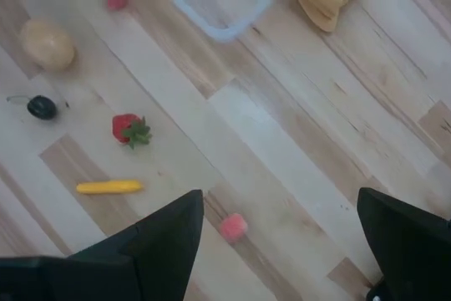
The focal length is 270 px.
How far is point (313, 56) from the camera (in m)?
0.331
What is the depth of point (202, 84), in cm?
31.6
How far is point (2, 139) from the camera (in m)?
0.291
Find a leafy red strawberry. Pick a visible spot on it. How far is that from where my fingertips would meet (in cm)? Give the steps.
Where the fingertips would meet: at (282, 198), depth ~ 10.9 cm
Leafy red strawberry: at (131, 130), depth ~ 27.5 cm
Ahead = object depth - fingertip depth = 27.5 - 10.9 = 16.6 cm
Right of the fingertips ~ -13.7 cm
Down from the fingertips ~ -4.1 cm
Distance = sqrt(ahead**2 + right**2 + down**2) = sqrt(16.6**2 + (-13.7)**2 + (-4.1)**2) = 21.9 cm
